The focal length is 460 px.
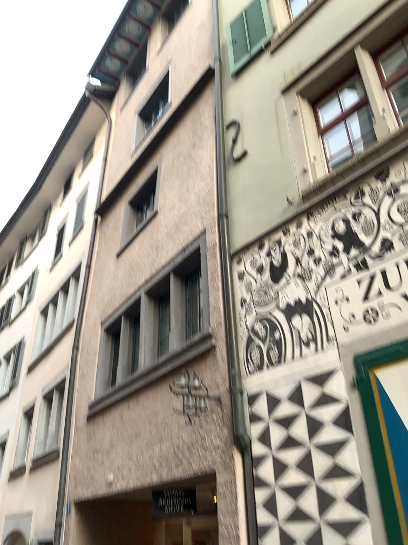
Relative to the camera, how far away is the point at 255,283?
4633mm

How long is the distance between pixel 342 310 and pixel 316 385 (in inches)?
25.4

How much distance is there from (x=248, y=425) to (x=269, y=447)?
0.31 metres

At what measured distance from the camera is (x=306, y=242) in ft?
14.0

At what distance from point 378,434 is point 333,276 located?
1317 mm

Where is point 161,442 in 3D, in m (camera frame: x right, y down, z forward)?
(-0.48, 1.88, 5.00)

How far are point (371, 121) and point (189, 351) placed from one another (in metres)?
2.86

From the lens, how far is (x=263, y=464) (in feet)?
12.8

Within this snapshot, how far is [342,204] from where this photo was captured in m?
4.10

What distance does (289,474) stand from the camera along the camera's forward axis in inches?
144

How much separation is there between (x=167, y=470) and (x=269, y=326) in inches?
78.6

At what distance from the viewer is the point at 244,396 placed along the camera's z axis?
4.27 m

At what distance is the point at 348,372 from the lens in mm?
3537

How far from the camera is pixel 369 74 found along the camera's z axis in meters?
4.55

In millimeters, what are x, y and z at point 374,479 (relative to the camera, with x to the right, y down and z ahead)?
(1165, 1430, 3137)

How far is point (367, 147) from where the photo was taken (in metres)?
4.15

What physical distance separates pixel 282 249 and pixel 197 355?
4.43 feet

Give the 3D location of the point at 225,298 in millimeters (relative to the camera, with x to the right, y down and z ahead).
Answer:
(218, 288, 4875)
